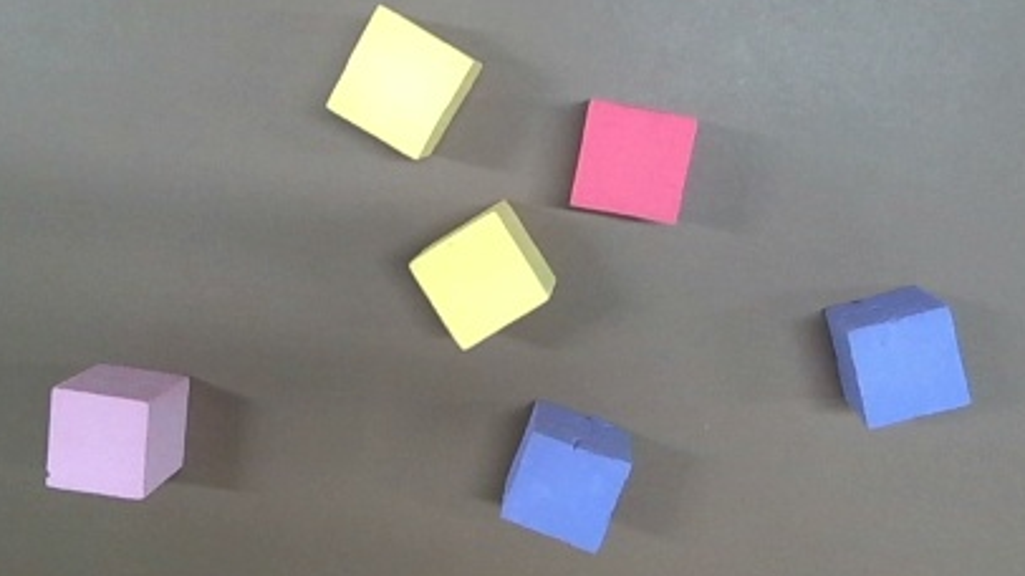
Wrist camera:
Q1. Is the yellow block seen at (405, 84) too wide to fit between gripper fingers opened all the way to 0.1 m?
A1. no

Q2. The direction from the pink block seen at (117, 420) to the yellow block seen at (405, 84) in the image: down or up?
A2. up

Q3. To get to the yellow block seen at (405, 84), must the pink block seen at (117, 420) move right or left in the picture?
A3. right

